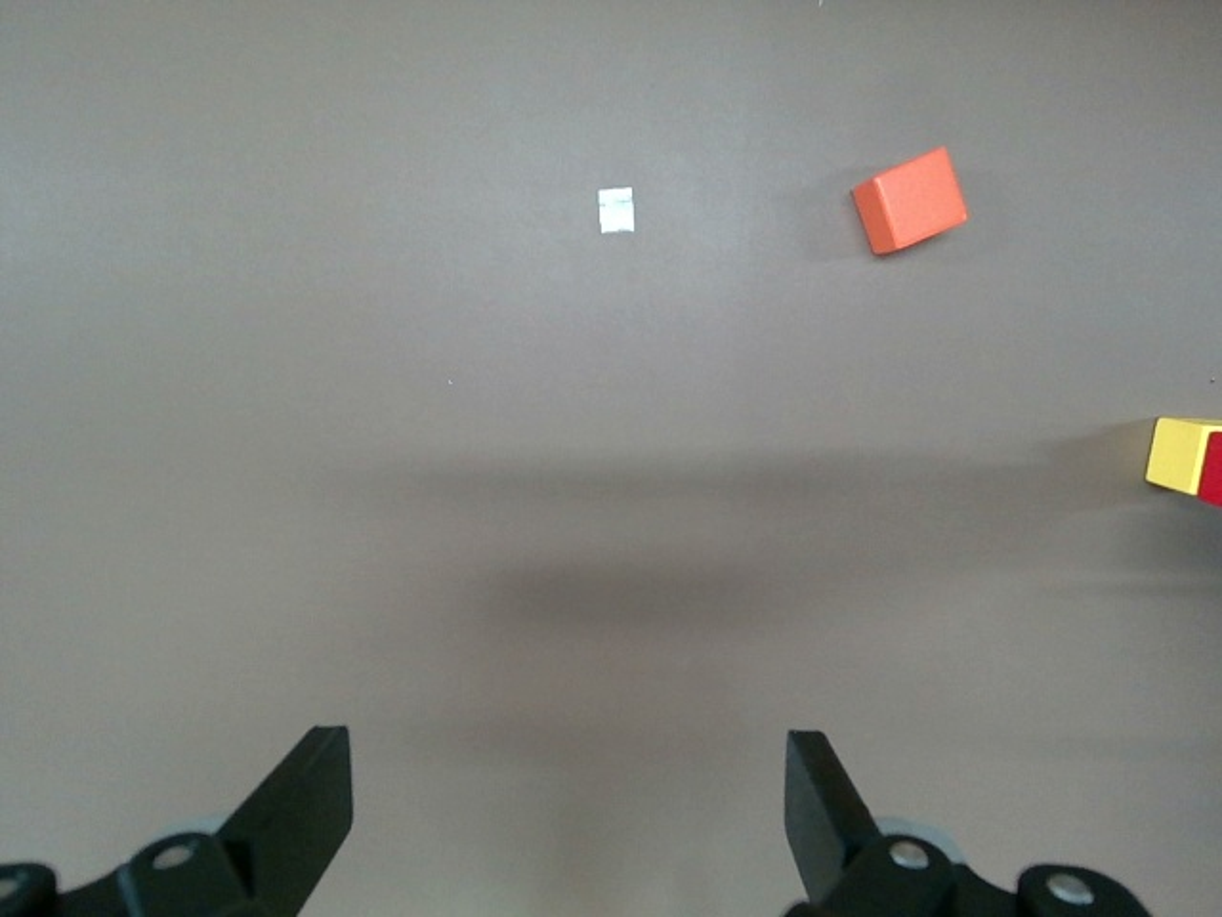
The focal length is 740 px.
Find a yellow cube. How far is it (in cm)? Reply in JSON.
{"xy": [1180, 440], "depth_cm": 52.2}
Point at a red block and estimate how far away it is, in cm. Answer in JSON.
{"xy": [909, 201], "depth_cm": 47.3}
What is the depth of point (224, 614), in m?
0.59
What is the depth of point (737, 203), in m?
0.51
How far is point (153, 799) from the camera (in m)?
0.62
